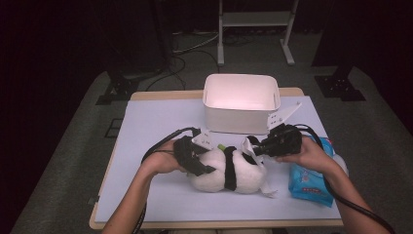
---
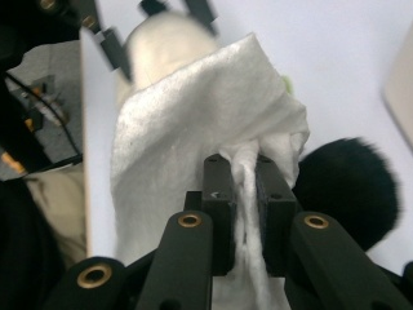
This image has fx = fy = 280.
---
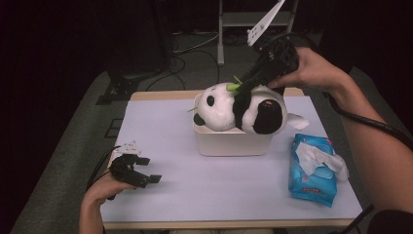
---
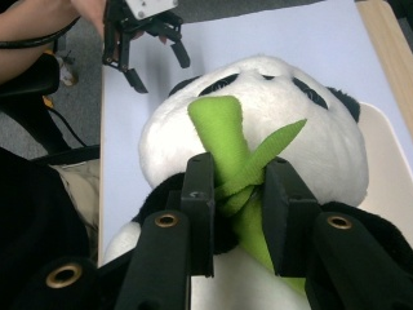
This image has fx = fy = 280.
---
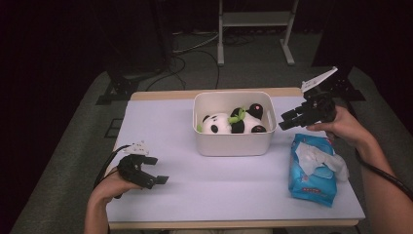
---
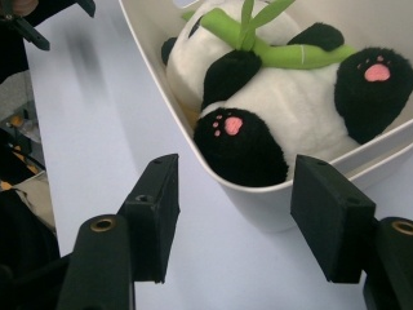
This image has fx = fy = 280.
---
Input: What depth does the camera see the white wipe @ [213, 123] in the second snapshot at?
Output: Looking through the camera, the white wipe @ [213, 123] in the second snapshot is about 105 mm away.
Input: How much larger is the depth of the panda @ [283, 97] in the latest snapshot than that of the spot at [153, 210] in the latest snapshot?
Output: Compared with the spot at [153, 210] in the latest snapshot, the panda @ [283, 97] in the latest snapshot is farther from the lens by 127 mm.
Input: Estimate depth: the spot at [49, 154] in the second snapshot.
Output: Seen from the camera, the spot at [49, 154] in the second snapshot lies at a depth of 1192 mm.
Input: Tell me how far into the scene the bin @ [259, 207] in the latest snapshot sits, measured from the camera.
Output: Along the camera's viewing axis, the bin @ [259, 207] in the latest snapshot is 171 mm out.
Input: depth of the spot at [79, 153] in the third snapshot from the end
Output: The spot at [79, 153] in the third snapshot from the end lies at roughly 677 mm from the camera.
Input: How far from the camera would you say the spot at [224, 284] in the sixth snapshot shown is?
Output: The image puts the spot at [224, 284] in the sixth snapshot shown at a depth of 260 mm.
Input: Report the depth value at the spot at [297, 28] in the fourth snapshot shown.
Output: The spot at [297, 28] in the fourth snapshot shown has a depth from the camera of 541 mm.
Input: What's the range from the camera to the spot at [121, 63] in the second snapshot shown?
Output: Along the camera's viewing axis, the spot at [121, 63] in the second snapshot shown is 180 mm out.
